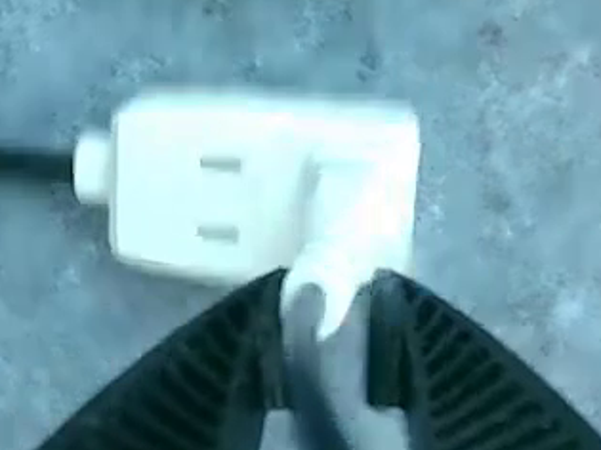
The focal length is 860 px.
**Find the depth of the white outlet socket seen at column 224, row 185. (Unit: inches) Number only.**
5.1

**Find the depth of the point at column 575, row 69. (Unit: inches) Number only.**
5.0

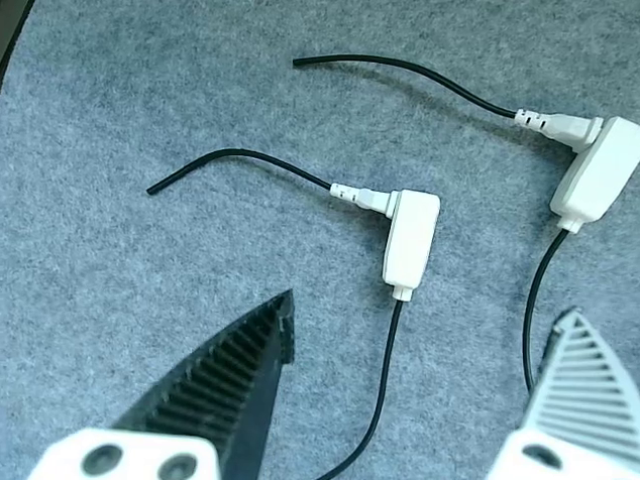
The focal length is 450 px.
**Find the depth of the white block seen at column 412, row 235. (Unit: inches) Number only.**
8.9

**Find the depth of the point at column 196, row 431. (Unit: inches) Number only.**
3.2

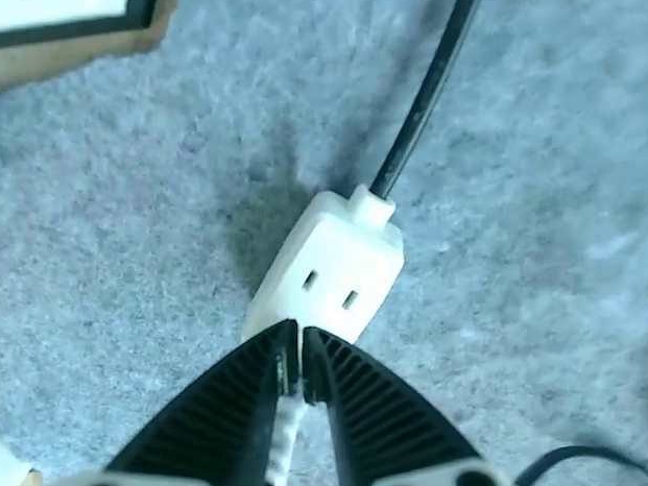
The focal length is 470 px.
**Find the depth of the white outlet socket seen at column 327, row 266. (Unit: inches) Number only.**
4.9

**Find the depth of the point at column 142, row 106. (Unit: inches) Number only.**
5.0

